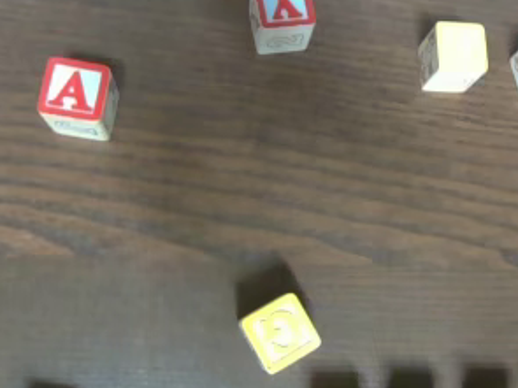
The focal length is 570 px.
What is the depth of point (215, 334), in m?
0.302
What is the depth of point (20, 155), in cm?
29.7
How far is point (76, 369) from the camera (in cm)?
28.6
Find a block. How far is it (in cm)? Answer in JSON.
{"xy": [79, 99], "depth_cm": 27.7}
